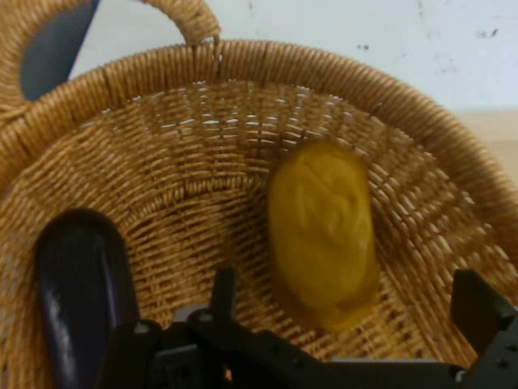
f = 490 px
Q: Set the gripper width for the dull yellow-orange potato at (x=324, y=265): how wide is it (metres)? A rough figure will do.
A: 0.04 m
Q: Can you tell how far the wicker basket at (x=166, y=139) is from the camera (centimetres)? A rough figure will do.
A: 26 cm
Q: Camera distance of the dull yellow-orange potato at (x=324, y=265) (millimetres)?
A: 203 mm
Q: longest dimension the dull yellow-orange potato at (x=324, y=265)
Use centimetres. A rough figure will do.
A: 8 cm
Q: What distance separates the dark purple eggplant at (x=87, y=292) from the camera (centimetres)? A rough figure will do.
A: 22 cm
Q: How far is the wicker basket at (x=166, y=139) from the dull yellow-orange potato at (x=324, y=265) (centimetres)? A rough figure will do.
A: 11 cm
